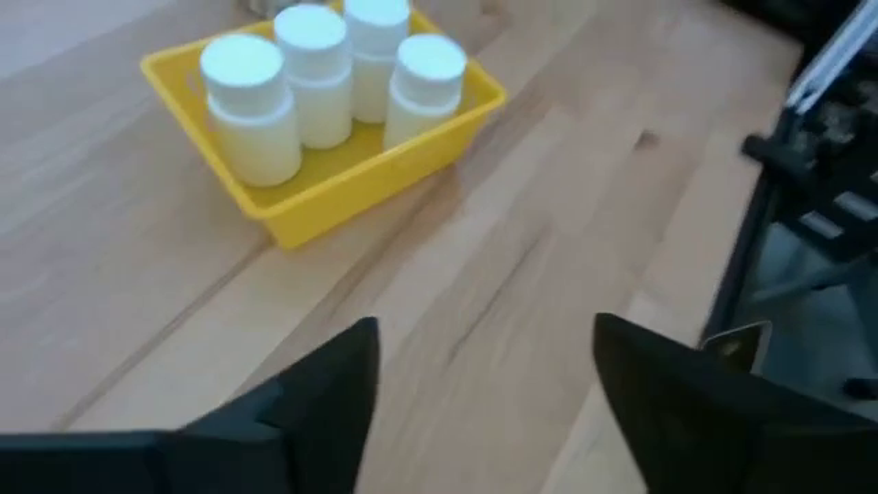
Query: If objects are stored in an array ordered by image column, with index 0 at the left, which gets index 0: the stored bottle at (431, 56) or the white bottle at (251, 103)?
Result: the white bottle
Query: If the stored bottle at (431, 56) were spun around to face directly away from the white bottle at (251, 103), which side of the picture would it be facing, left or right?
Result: right
